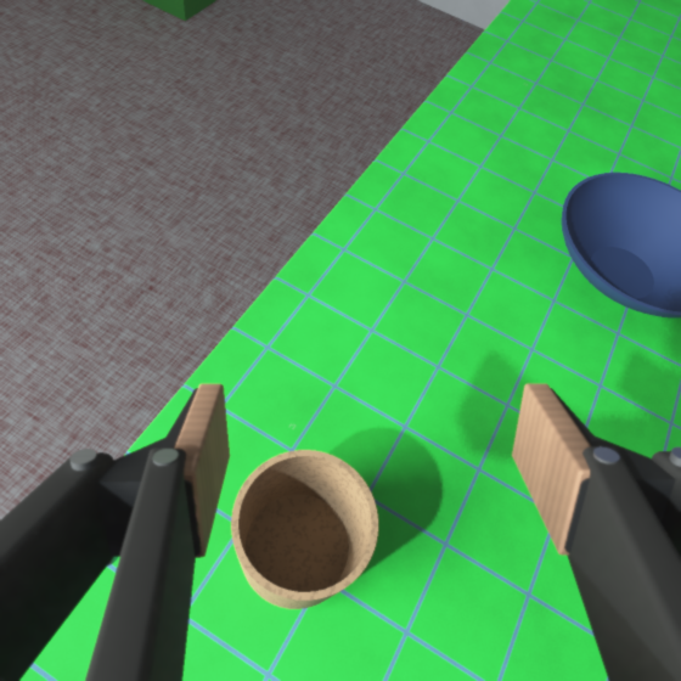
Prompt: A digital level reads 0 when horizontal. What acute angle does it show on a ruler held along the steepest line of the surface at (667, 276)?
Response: about 35°

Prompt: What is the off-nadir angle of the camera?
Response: about 32°

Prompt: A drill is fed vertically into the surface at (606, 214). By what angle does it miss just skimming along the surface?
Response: about 49°

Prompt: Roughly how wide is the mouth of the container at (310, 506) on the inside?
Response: about 54 mm

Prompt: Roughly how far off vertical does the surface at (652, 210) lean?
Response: about 44°

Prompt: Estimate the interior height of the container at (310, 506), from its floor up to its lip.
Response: about 49 mm

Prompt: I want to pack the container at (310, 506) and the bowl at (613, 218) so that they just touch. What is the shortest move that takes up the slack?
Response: about 200 mm

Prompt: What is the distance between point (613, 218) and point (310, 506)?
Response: about 298 mm

